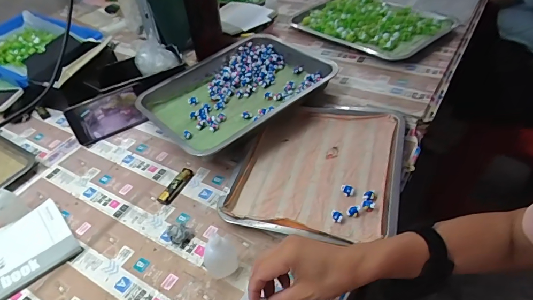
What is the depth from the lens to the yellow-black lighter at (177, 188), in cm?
61.3
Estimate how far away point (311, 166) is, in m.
0.58
